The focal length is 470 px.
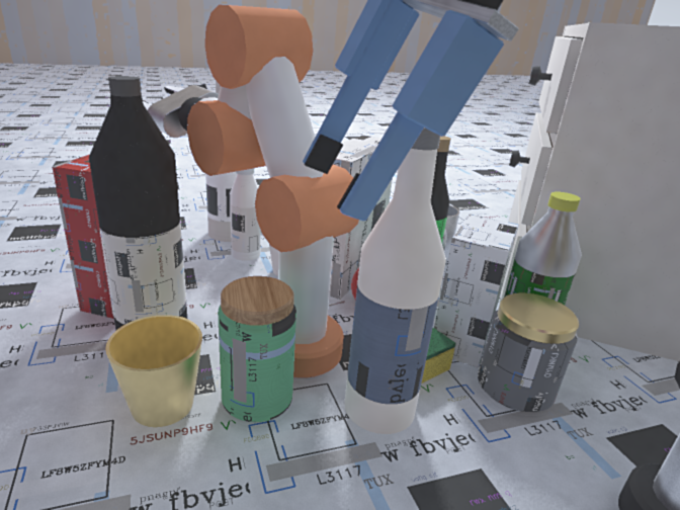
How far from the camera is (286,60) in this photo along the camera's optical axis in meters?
0.479

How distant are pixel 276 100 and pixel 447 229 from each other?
43.1 centimetres

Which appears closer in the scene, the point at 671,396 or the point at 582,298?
the point at 671,396

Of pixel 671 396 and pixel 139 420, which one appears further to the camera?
pixel 671 396

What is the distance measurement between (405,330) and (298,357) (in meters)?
0.154

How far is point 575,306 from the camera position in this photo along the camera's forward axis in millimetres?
658

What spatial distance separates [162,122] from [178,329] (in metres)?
0.266

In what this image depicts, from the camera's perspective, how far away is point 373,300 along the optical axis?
424mm

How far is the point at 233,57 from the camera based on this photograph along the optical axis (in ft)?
1.511

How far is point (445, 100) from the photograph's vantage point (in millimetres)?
228

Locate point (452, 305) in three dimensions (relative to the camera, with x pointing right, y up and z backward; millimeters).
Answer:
(134, -60, -575)

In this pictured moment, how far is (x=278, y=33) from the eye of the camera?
46.5 cm

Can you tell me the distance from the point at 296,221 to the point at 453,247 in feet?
0.641

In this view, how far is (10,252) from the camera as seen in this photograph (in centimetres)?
75.3

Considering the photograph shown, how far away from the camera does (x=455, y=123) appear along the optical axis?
82.68 inches

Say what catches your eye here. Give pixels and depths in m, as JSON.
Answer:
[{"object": "bottle", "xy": [138, 208], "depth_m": 0.478}, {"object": "jar", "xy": [256, 347], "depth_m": 0.431}]

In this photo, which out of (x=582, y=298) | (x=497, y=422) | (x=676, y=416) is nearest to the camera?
(x=497, y=422)

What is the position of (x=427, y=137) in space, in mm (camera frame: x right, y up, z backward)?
(68, 92, -375)
